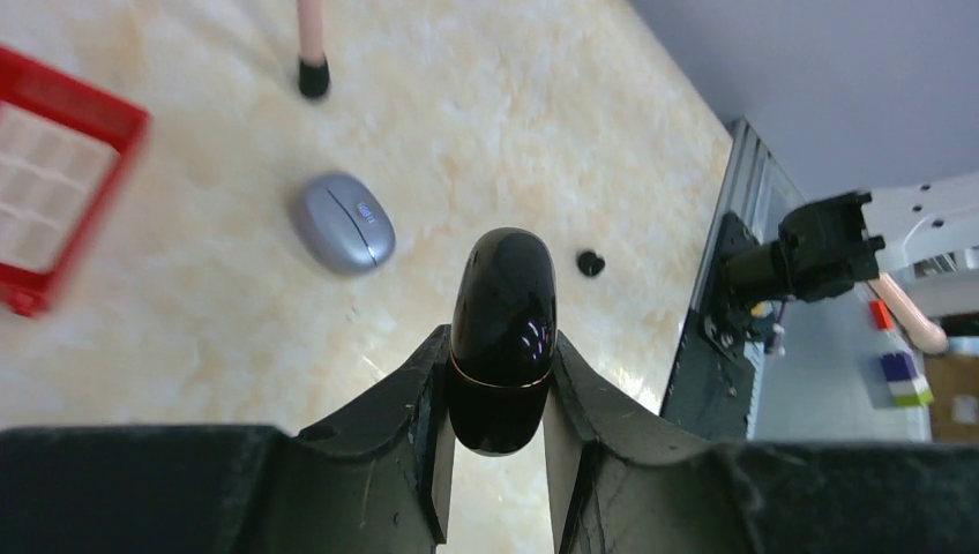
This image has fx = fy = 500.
1. check: width of the glossy black oval charging case < 2.3 in?
Yes
2. How long does the glossy black oval charging case measure from end to end in inches?
Approx. 2.2 in
